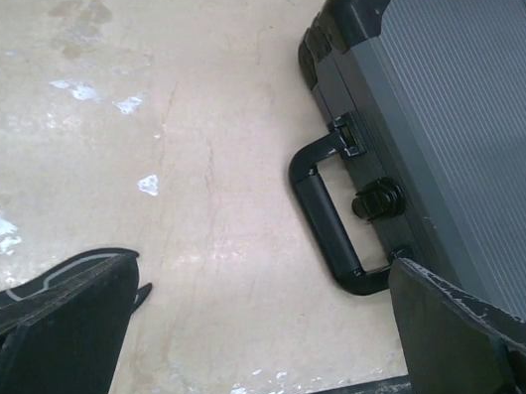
What's the straight-line gap from fingertip to the handle at pixel 332,216? Use a full sentence. The handle at pixel 332,216 lies roughly 0.224 m from the fingertips.
